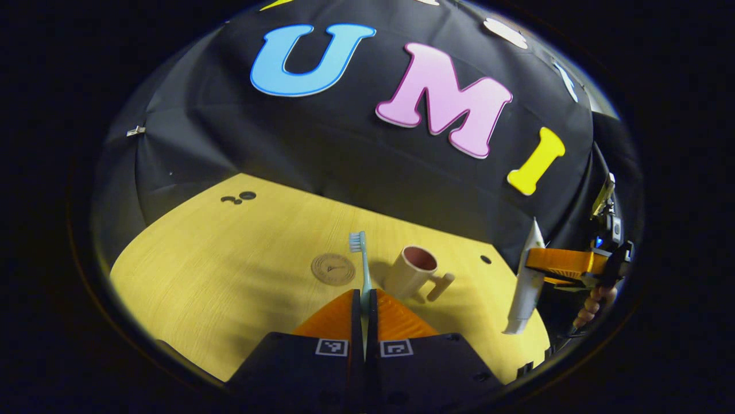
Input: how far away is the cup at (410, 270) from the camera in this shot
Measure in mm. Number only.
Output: 296
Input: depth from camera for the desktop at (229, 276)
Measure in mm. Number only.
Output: 241
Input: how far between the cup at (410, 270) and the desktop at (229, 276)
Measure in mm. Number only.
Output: 325
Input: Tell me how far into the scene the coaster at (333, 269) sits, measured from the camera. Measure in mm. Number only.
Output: 363
